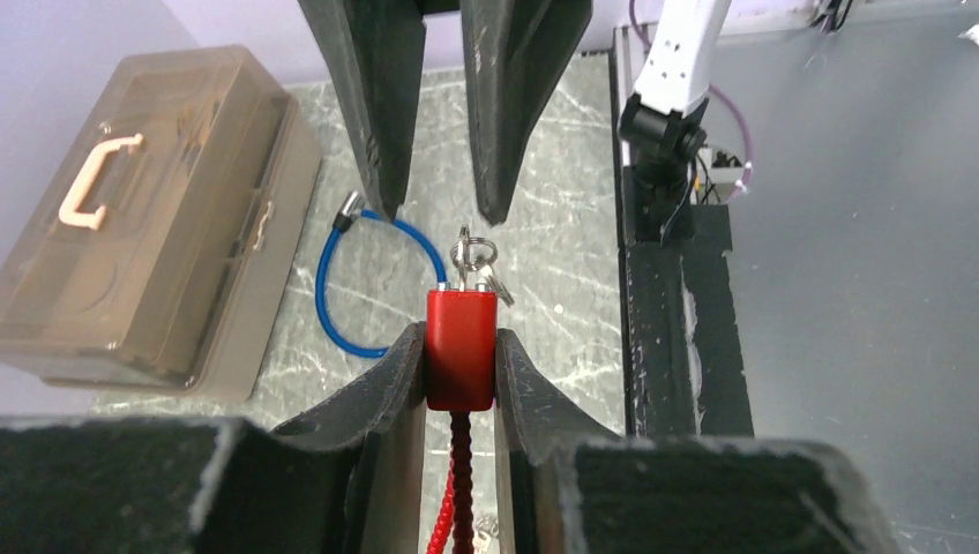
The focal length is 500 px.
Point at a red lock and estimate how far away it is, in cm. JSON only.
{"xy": [460, 326], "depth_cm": 12.3}
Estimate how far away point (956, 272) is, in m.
0.54
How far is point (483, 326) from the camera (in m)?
0.12
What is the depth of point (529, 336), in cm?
59.9
